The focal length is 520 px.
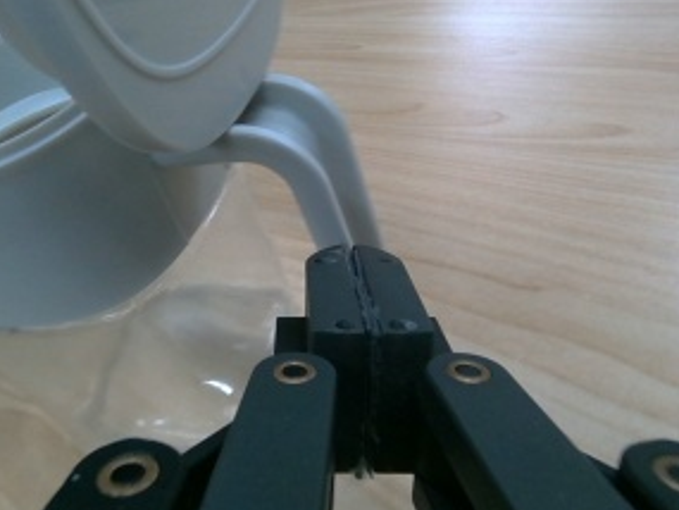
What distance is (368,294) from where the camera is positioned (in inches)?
3.54

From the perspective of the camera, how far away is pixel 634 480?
0.187ft

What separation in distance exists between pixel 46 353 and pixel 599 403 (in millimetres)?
187

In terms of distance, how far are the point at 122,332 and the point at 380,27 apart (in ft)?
0.868

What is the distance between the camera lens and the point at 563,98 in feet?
0.794

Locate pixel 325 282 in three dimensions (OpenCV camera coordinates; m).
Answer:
(-0.003, 0.005, 0.092)

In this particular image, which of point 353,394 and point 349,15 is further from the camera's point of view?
point 349,15

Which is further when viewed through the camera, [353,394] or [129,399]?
[129,399]

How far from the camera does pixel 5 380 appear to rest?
18.5 cm

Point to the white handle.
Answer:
(318,156)

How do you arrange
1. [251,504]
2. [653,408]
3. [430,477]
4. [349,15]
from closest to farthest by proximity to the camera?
1. [251,504]
2. [430,477]
3. [653,408]
4. [349,15]

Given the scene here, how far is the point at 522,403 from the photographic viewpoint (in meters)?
0.066

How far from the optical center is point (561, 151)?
215 millimetres

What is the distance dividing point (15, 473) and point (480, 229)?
0.175 m

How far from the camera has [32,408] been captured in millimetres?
173

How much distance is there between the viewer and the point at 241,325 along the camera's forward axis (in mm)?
182

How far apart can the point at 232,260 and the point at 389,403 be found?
141 millimetres

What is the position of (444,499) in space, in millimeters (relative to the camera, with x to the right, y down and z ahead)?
(14, 33, 71)
